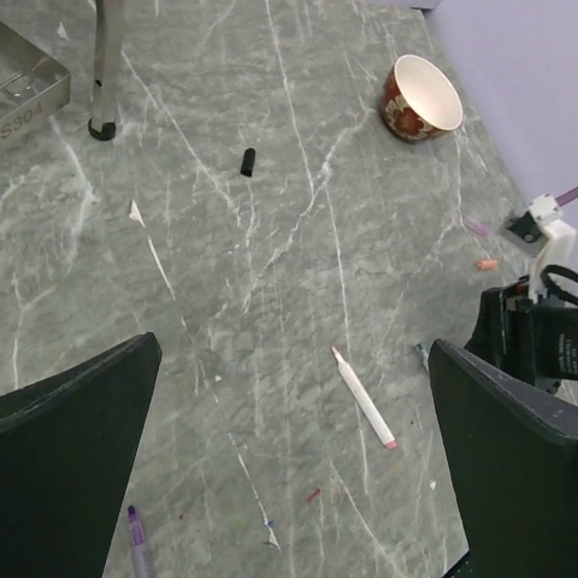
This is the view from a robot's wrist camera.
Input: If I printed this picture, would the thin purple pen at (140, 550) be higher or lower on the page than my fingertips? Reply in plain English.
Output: In the picture, the thin purple pen at (140, 550) appears lower than the fingertips.
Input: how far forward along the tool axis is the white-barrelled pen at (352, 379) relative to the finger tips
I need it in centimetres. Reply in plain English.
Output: Along the tool axis, the white-barrelled pen at (352, 379) sits beyond the tool tip by 14.7 centimetres.
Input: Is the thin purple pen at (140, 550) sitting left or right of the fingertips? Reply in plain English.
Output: Measured against the claw, the thin purple pen at (140, 550) lies left.
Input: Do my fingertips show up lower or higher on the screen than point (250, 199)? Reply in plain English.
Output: The fingertips are lower in the frame.
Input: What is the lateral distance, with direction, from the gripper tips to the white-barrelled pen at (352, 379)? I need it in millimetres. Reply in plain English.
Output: For the fingers to line up with the white-barrelled pen at (352, 379), the hand should shift 44 millimetres right.
